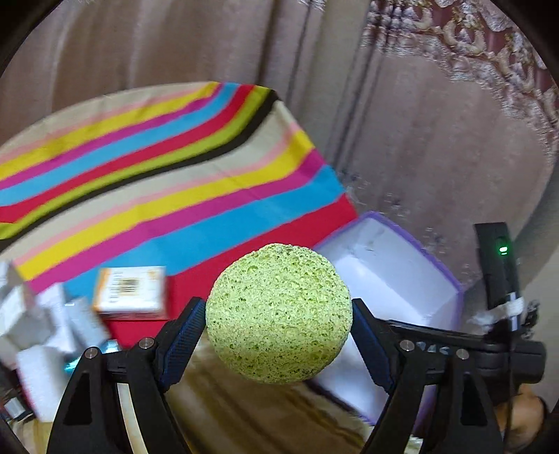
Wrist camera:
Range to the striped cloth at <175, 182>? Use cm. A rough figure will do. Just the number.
34

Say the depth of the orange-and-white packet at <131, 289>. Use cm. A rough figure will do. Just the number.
16

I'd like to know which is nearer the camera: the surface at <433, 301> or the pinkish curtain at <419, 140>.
surface at <433, 301>

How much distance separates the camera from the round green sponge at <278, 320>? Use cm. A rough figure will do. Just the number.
9

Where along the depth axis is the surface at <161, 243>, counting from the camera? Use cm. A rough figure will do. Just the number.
24

